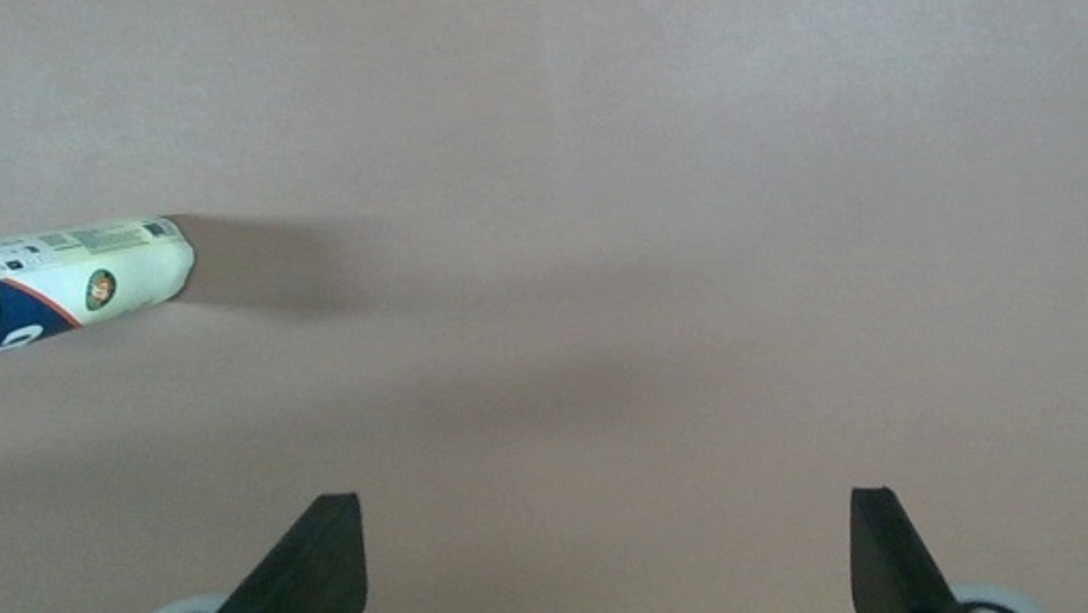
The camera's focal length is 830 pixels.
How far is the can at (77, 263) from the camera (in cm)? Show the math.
Real size ~ 6.7 cm
Opposite edges: (73, 229), (86, 324)
Size in the image = sqrt((86 - 73)**2 + (324 - 229)**2) = 96 px
Depth = focal length * real size / size in the image = 830 * 6.7 / 96 = 57.9 cm
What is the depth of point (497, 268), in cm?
67.4
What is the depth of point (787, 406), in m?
0.673
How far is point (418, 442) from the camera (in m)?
0.691
